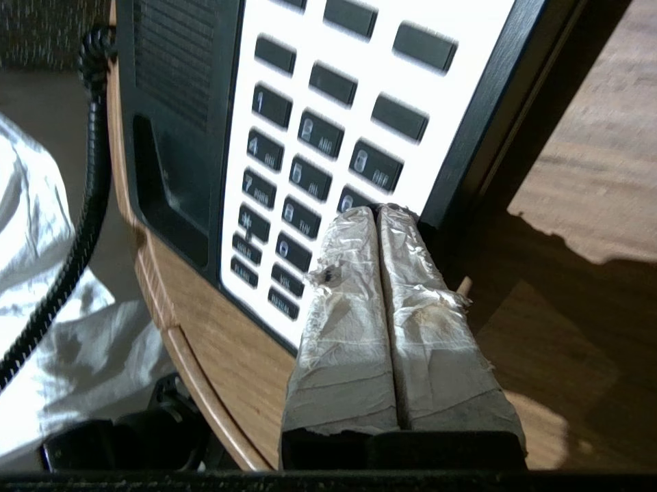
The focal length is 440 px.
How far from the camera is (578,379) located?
0.442 feet

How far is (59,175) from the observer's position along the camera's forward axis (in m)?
0.472

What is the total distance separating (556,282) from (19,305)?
1.879ft

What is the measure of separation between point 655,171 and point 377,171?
2.77 inches

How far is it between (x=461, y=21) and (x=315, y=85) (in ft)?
0.129

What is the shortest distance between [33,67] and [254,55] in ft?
1.397

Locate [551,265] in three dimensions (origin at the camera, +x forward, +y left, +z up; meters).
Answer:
(0.131, -0.067, -0.006)

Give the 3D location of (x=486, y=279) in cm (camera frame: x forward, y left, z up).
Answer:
(14.5, -5.2, -1.1)

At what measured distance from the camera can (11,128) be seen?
16.57 inches

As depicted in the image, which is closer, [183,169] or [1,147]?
[183,169]

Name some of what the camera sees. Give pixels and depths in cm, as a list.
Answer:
- keys [311,179]: 12.5 cm

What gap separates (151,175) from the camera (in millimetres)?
200

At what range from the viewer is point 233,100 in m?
0.133

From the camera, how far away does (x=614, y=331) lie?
125mm

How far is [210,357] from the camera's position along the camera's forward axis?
0.263 metres

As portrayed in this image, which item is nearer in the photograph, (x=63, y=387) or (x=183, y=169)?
(x=183, y=169)

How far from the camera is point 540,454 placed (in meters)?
0.149
